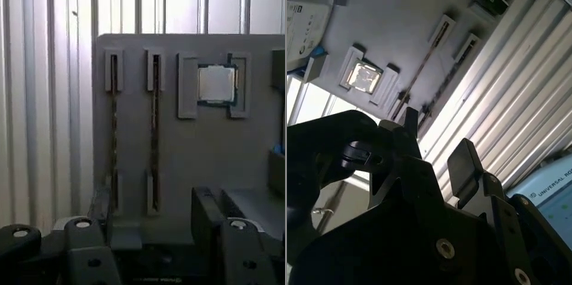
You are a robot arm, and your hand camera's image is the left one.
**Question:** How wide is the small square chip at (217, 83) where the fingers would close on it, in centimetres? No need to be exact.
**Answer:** 3cm

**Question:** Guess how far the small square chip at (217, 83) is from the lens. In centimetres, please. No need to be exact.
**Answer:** 32cm

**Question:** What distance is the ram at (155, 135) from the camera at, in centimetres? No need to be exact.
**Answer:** 33cm

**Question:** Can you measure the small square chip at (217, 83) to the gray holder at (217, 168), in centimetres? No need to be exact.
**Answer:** 8cm

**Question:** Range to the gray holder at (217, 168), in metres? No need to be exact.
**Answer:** 0.34m

